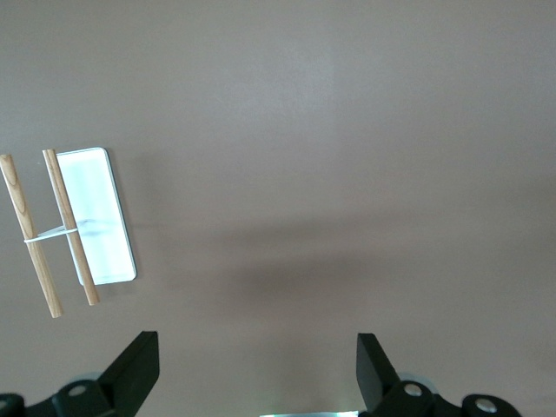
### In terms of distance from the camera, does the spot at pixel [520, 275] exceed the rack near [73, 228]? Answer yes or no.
Yes.

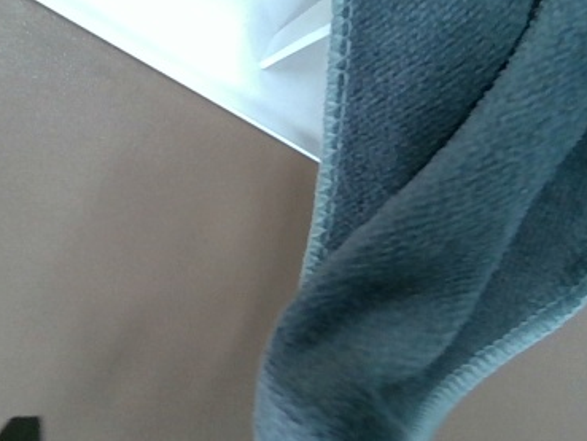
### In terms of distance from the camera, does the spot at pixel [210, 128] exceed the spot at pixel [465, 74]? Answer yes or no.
Yes.

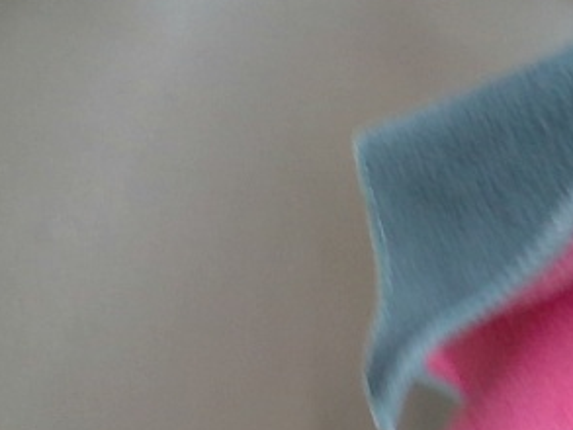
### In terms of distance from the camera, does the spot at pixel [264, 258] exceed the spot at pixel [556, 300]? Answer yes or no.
Yes.

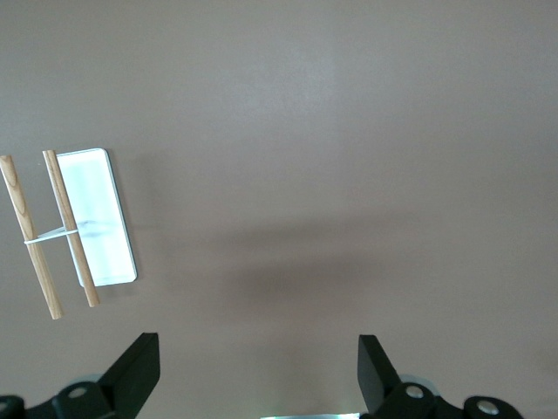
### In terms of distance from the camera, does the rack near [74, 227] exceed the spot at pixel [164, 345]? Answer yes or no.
No.

